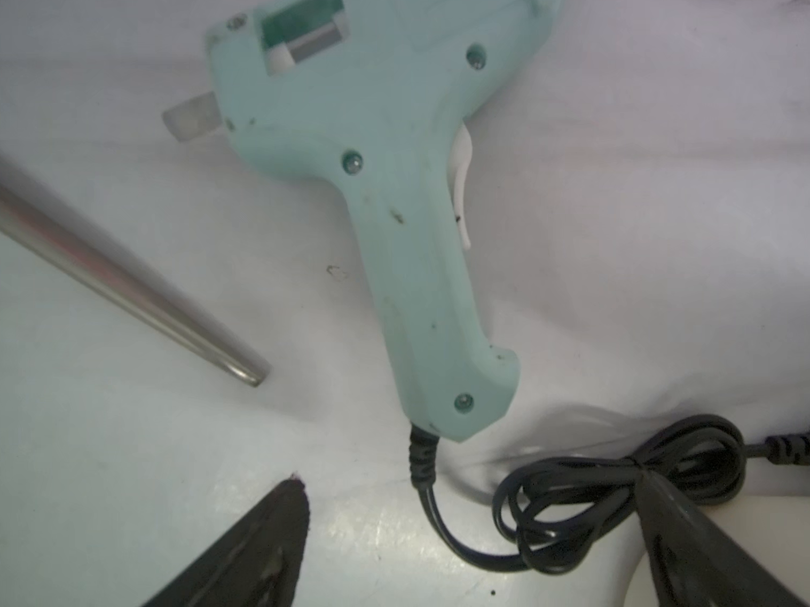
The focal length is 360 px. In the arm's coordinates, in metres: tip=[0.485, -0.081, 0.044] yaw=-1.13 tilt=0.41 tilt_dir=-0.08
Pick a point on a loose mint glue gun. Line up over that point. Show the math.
Loose mint glue gun: pixel (376, 188)
Going straight down, the gripper lands at: (441, 431)
Error right in the picture: about -0.020 m
Error up in the picture: about 0.073 m
Picture right, in the arm's axes = (cos(yaw), sin(yaw)) = (cos(-1.13), sin(-1.13)) = (0.427, -0.904)
Picture up, in the arm's axes = (-sin(yaw), cos(yaw)) = (0.904, 0.427)
Move = error right * picture right + error up * picture up = -0.020 * (0.427, -0.904) + 0.073 * (0.904, 0.427) = (0.057, 0.049) m
New position = tip + move = (0.485, -0.081) + (0.057, 0.049) = (0.542, -0.032) m
Length of the move = sqrt(0.057^2 + 0.049^2) = 0.075 m
Already lined up (within 0.02 m)? 0.075 >= 0.02, so no
